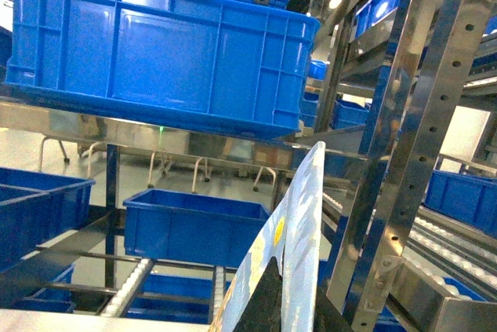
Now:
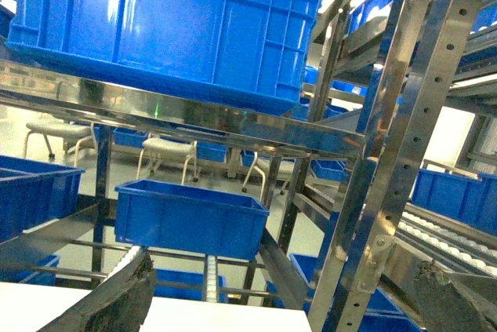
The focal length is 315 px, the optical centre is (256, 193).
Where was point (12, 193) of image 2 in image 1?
[24, 212]
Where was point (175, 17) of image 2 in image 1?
[169, 48]
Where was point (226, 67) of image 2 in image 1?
[222, 96]
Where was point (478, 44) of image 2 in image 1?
[492, 47]
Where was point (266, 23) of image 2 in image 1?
[262, 49]
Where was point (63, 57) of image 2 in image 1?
[59, 94]
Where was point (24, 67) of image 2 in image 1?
[24, 104]
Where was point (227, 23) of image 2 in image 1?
[222, 51]
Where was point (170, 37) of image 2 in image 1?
[164, 68]
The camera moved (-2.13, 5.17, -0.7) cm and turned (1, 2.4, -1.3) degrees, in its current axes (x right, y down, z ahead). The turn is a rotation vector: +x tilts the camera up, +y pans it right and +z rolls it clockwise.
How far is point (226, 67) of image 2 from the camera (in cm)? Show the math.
Same point in image 1: (222, 96)
Lens distortion: small
Corrected for the turn = (222, 96) rotated by (-1, -2.4, 1.3) degrees = (211, 101)
Parallax in y = 101 - 67 = 34 px
Pixels from centre = 101 - 193 = -92 px
Depth = (focal length * move down - pixels from centre * move ahead) / parallax = (315 * 5.17 - (-92) * (-0.7)) / 34 = (1628.55 - 64.4) / 34 = 1564.15 / 34 = 46.0 cm
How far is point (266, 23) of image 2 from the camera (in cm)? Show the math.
Same point in image 1: (262, 49)
Lens distortion: small
Corrected for the turn = (262, 49) rotated by (-1, -2.4, 1.3) degrees = (252, 56)
Parallax in y = 56 - 23 = 33 px
Pixels from centre = 56 - 193 = -137 px
Depth = (focal length * move down - pixels from centre * move ahead) / parallax = (315 * 5.17 - (-137) * (-0.7)) / 33 = (1628.55 - 95.9) / 33 = 1532.65 / 33 = 46.4 cm
